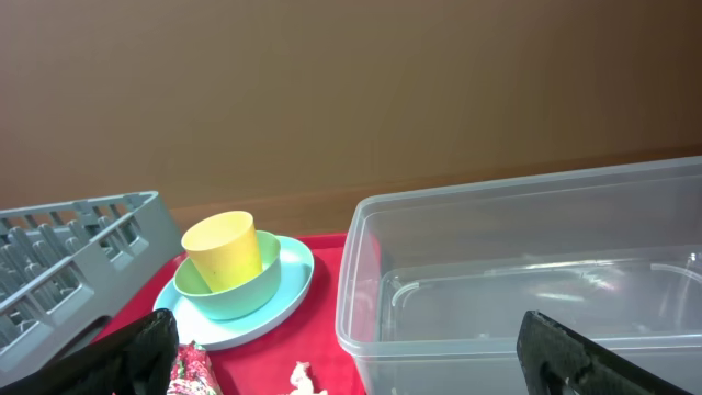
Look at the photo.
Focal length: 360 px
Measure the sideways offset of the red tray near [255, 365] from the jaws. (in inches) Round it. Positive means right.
-3
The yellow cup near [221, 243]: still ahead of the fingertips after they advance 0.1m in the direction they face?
yep
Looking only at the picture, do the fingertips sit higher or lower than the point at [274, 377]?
higher
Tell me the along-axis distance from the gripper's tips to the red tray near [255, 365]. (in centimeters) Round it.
15
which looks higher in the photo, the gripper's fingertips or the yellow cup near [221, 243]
the yellow cup near [221, 243]
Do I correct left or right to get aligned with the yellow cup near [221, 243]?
left
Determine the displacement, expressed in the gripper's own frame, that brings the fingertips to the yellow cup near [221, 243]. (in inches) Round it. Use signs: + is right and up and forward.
-5, -5, 9
